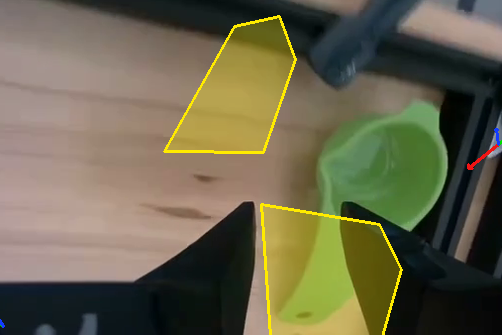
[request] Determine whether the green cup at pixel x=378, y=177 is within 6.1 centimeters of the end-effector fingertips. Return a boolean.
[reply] False
